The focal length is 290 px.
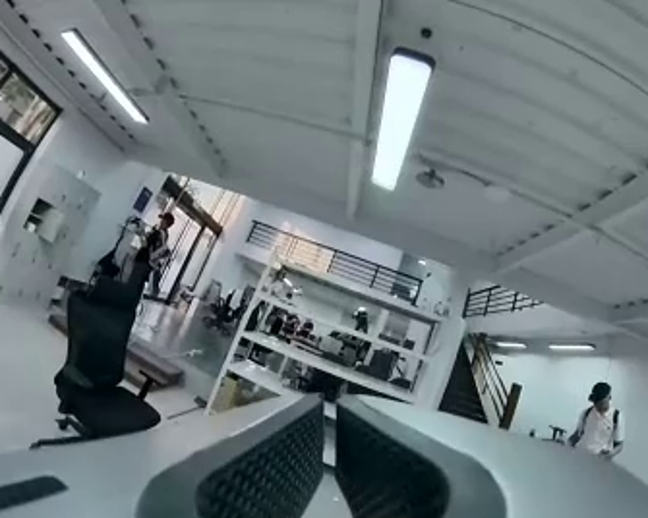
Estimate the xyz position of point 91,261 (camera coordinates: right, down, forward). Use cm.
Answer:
(-399.2, 7.6, 429.9)

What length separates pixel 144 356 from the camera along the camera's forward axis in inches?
124.32

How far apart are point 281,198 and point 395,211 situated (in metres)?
1.522

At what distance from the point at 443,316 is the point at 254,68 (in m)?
2.928

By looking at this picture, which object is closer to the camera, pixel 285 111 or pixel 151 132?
pixel 285 111

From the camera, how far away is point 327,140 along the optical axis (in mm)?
2573

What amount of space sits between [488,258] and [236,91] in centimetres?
340.2

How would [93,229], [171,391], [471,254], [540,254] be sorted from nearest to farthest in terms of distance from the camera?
[540,254] → [171,391] → [471,254] → [93,229]

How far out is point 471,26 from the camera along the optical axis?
3.763 feet

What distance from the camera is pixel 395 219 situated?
143.48 inches

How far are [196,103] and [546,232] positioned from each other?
3761 mm

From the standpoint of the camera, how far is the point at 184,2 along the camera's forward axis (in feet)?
4.941

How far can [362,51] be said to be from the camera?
1.327 metres

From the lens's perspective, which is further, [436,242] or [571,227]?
[436,242]

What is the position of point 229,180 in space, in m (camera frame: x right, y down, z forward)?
(-1.363, -1.118, 4.016)

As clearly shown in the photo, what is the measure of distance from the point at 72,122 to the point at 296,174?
3411 mm

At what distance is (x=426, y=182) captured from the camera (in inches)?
76.95

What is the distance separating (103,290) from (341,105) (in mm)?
2127

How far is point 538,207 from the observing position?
225.0 cm

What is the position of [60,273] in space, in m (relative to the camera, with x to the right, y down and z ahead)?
(-3.856, 0.241, 3.467)

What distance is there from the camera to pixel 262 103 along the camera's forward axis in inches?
93.86

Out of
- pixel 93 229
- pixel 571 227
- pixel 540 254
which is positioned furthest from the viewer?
pixel 93 229

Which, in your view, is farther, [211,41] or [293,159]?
[293,159]
